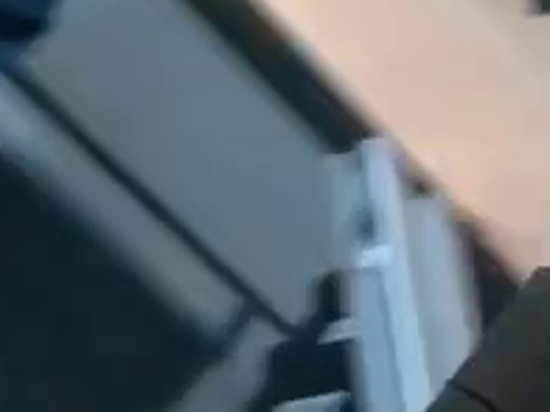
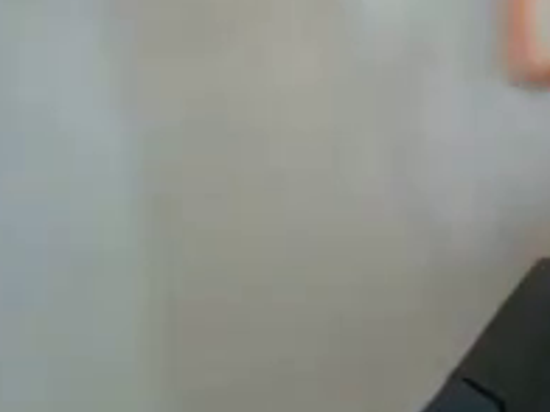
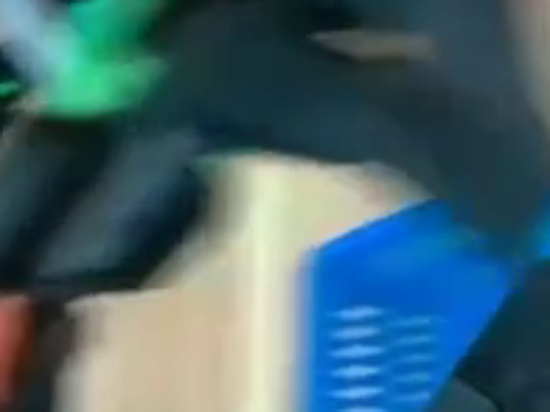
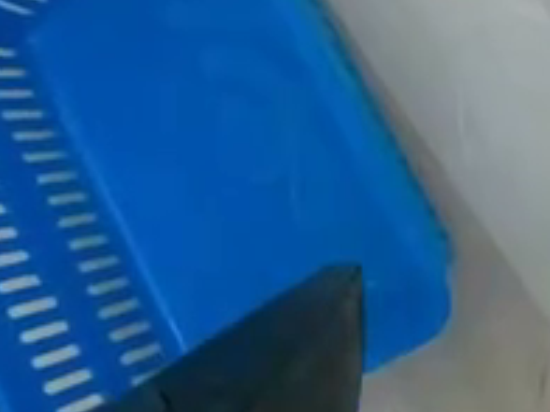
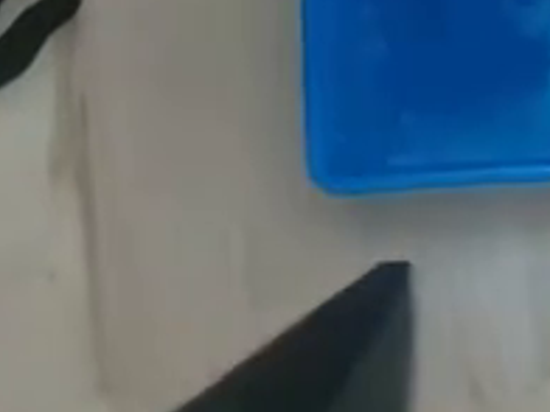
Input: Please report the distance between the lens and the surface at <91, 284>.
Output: Roughly 324 mm.
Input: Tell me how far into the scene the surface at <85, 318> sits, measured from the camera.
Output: Roughly 322 mm.
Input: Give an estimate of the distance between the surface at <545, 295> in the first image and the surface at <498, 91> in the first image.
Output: Roughly 79 mm.
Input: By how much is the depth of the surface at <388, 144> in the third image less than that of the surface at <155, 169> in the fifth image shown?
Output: 178 mm.
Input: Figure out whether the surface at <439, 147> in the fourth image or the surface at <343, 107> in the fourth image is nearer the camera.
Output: The surface at <343, 107> in the fourth image.
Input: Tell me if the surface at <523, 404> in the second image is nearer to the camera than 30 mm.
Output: No.
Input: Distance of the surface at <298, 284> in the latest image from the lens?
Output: Roughly 312 mm.
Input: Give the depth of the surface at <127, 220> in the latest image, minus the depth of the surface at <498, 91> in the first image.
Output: 160 mm.
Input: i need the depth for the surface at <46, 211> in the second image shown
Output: Roughly 193 mm.
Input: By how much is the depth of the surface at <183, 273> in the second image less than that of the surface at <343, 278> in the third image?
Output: 135 mm.
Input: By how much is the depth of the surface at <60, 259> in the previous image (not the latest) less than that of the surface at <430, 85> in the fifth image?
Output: 47 mm.
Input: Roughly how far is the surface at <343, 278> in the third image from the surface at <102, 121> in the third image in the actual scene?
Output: Roughly 155 mm.
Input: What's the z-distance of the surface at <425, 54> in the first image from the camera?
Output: Roughly 169 mm.
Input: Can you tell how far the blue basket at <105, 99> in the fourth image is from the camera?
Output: Roughly 286 mm.
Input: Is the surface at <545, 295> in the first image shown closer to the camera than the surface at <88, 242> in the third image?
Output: Yes.
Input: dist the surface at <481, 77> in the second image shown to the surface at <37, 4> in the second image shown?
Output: Roughly 90 mm.
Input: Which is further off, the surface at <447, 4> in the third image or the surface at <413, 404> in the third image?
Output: The surface at <413, 404> in the third image.
